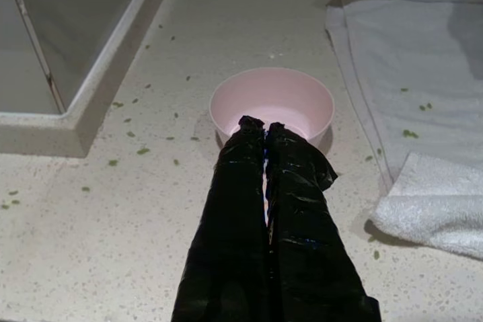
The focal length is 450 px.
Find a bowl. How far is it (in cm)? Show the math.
Location: (272, 95)
Edge pixels: (209, 104), (334, 112)
Size in pixels = sqrt((334 - 209)^2 + (112 - 104)^2) = 125 px
Actual size ≈ 11.9 cm
Distance from the camera = focal length * actual size / size in pixels = 450 * 11.9 / 125 = 42.8 cm
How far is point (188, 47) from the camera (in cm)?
57.3
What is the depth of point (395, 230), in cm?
34.3
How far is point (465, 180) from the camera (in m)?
0.356
